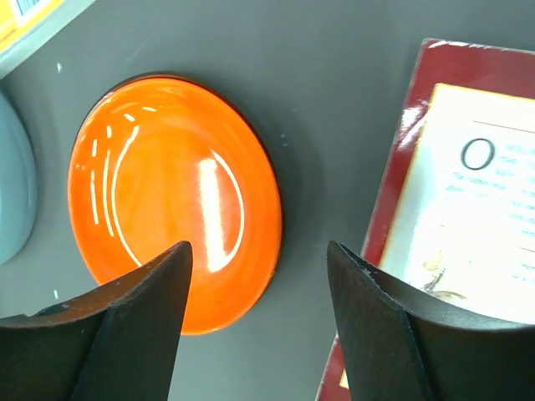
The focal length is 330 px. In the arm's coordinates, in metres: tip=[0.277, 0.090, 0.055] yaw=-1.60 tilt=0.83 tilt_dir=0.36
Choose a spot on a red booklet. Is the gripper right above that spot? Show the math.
Red booklet: pixel (467, 209)
Spot straight below the gripper: (274, 238)
Gap right in the image ≈ 0.086 m
Gap up in the image ≈ 0.019 m
Image right, in the arm's axes = (cos(yaw), sin(yaw)) = (cos(-1.60), sin(-1.60)) = (-0.029, -1.000)
Image up, in the arm's axes = (-sin(yaw), cos(yaw)) = (1.000, -0.029)
Move = gap right · image right + gap up · image up = 0.086 · (-0.029, -1.000) + 0.019 · (1.000, -0.029) = (0.017, -0.087) m
New position = tip + move = (0.277, 0.090) + (0.017, -0.087) = (0.294, 0.003) m
Length of the move = √(0.017² + (-0.087)²) = 0.089 m
Lined up (within 0.02 m)? 0.089 ≥ 0.02, so no
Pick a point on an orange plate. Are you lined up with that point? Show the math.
Orange plate: pixel (171, 201)
Spot straight below the gripper: (274, 238)
Gap right in the image ≈ -0.073 m
Gap up in the image ≈ 0.014 m
Image right, in the arm's axes = (cos(yaw), sin(yaw)) = (cos(-1.60), sin(-1.60)) = (-0.029, -1.000)
Image up, in the arm's axes = (-sin(yaw), cos(yaw)) = (1.000, -0.029)
Move = gap right · image right + gap up · image up = -0.073 · (-0.029, -1.000) + 0.014 · (1.000, -0.029) = (0.016, 0.073) m
New position = tip + move = (0.277, 0.090) + (0.016, 0.073) = (0.293, 0.163) m
Length of the move = √(0.016² + 0.073²) = 0.075 m
Lined up (within 0.02 m)? 0.075 ≥ 0.02, so no
